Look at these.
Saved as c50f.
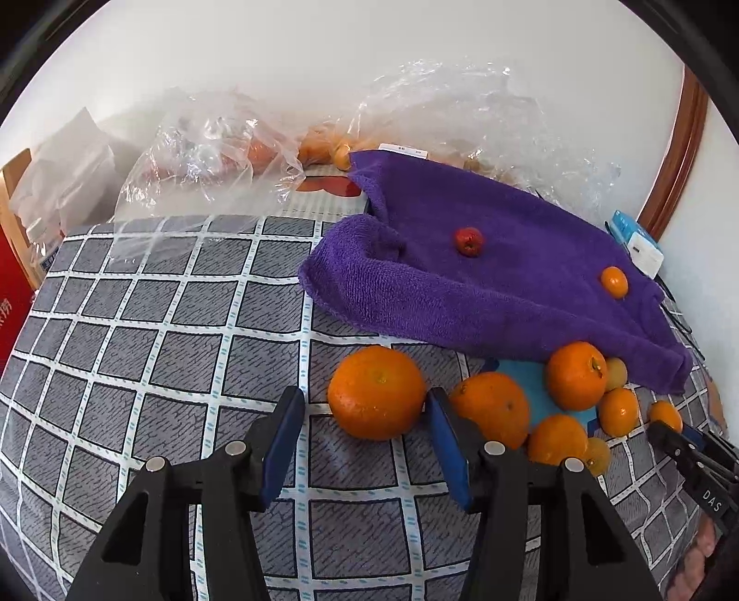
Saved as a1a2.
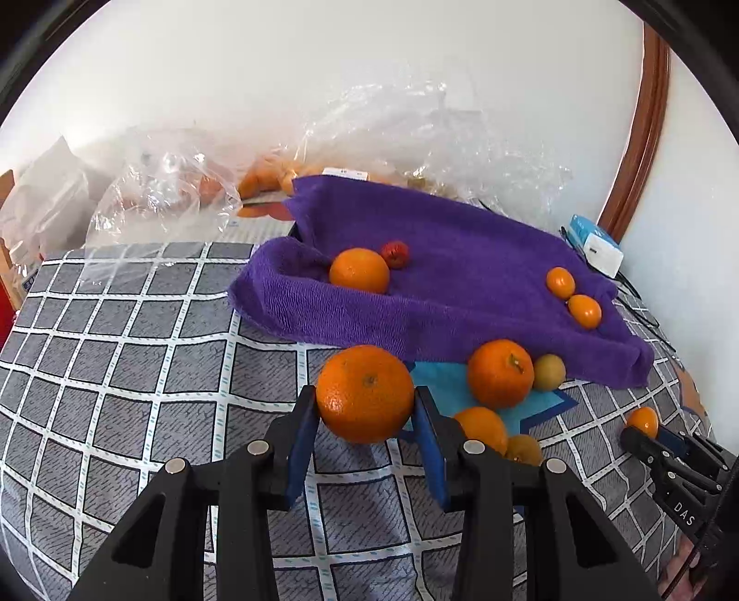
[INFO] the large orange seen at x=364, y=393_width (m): 0.038
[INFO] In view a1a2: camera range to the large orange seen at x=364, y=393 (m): 0.100
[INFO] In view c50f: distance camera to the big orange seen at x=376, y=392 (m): 0.101
